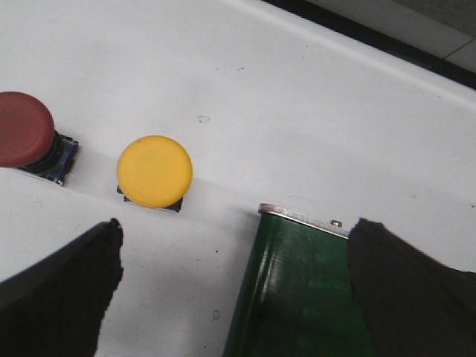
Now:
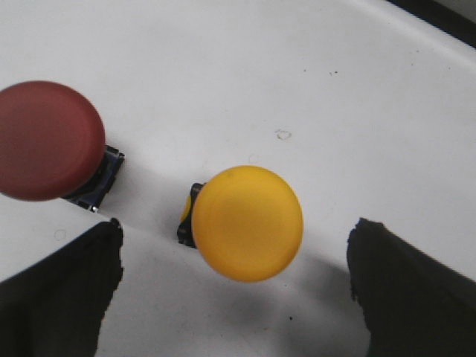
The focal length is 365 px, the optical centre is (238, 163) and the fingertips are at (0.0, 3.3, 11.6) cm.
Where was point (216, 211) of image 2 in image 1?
[130, 165]
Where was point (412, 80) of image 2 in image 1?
[303, 69]
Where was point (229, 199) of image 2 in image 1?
[139, 157]
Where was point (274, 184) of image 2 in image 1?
[169, 145]
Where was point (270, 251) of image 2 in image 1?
[168, 186]
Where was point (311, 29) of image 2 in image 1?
[220, 36]
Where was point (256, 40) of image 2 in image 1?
[176, 48]
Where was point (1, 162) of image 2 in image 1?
out of view
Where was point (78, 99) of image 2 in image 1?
[31, 100]
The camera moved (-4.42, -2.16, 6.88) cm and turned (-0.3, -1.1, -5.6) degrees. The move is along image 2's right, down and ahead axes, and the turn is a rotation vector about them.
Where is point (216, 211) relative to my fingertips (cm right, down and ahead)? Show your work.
In image 1: (130, 165)
Lens distortion: small
Without the rotation = (130, 165) rotated by (0.3, 1.1, 5.6) degrees = (138, 153)
Parallax in x = 138 - 216 = -78 px
Pixels from centre = 138 - 238 = -100 px
Depth = (focal length × move right - pixels from centre × move ahead) / parallax = (365 × (-4.42) - (-100) × 6.88) / (-78) = (-1613.3 - (-688)) / (-78) = -925.3 / (-78) = 11.9 cm
Right of the camera = (x - centre x) × depth / focal length = (216 - 238) × 11.9 / 365 = -0.7 cm
Down from the camera = (y - centre y) × depth / focal length = (211 - 163) × 11.9 / 365 = 1.6 cm
From the fingertips = (right, down, depth) - fingertips = (-0.7, 1.6, 11.9) - (0.0, 3.3, 11.6) = (-0.7, -1.7, 0.3) cm
Would closing now pinch that exact spot? maybe
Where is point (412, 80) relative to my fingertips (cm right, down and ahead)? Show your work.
In image 1: (303, 69)
Lens distortion: small
Without the rotation = (303, 69) rotated by (0.3, 1.1, 5.6) degrees = (319, 74)
Parallax in x = 319 - 412 = -93 px
Pixels from centre = 319 - 238 = 81 px
Depth = (focal length × move right - pixels from centre × move ahead) / parallax = (365 × (-4.42) - 81 × 6.88) / (-93) = (-1613.3 - 557.28) / (-93) = -2170.58 / (-93) = 23.3 cm
Right of the camera ≈ 10.9 cm
Down from the camera ≈ -5.2 cm
From the fingertips = (right, down, depth) - fingertips = (10.9, -5.2, 23.3) - (0.0, 3.3, 11.6) = (10.9, -8.5, 11.7) cm
Would closing now pinch that exact spot? no
